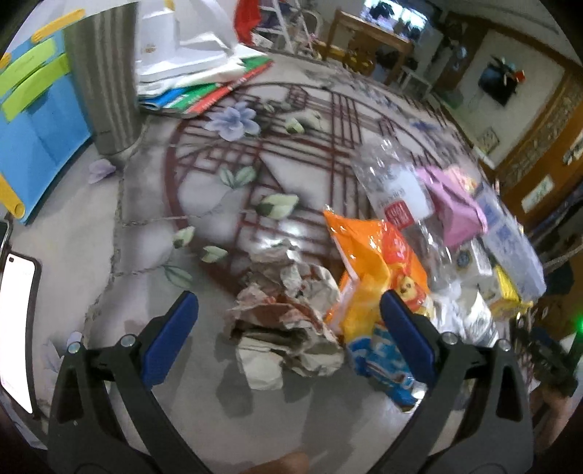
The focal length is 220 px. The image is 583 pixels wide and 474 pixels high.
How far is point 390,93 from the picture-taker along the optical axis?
19.73 inches

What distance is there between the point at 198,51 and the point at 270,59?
6.94 inches

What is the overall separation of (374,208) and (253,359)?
0.167 meters

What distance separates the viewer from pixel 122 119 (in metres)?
0.178

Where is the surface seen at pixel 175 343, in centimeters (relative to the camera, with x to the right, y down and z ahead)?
(-4.9, 4.9, 7.8)

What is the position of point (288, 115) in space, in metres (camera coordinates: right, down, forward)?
(-0.002, -0.158, 0.287)

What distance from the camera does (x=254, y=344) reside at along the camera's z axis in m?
0.104

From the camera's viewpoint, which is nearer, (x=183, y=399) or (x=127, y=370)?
(x=127, y=370)

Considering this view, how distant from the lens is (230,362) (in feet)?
0.415

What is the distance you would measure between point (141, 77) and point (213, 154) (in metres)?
0.189

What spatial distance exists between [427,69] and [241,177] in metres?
5.163

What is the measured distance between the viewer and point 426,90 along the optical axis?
301.0 centimetres

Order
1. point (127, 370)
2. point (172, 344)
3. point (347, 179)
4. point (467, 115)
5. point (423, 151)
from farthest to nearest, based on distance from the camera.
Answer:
point (467, 115) > point (423, 151) > point (347, 179) > point (172, 344) > point (127, 370)

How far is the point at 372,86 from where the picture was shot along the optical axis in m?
0.483

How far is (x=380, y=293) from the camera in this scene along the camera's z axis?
0.397ft

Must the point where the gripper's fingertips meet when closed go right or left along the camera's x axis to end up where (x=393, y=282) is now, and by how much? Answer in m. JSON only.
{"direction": "right", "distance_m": 0.065}

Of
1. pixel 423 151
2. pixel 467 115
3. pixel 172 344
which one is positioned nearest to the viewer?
pixel 172 344

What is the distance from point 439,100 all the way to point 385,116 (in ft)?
11.442

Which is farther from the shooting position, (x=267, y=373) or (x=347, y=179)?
(x=347, y=179)

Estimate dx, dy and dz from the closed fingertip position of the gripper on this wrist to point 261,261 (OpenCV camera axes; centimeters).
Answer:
(-1.7, -1.5, 0.4)

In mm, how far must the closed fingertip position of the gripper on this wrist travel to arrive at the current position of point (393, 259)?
72

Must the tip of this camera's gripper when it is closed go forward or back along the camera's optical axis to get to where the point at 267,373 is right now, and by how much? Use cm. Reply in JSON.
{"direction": "back", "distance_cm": 3.4}

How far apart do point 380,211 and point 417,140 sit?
0.286 meters

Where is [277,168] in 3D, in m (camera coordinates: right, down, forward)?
(-0.012, -0.062, 0.226)

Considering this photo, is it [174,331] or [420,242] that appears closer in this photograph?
[174,331]

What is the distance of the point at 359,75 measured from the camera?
516 mm

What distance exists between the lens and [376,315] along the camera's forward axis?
0.113 m
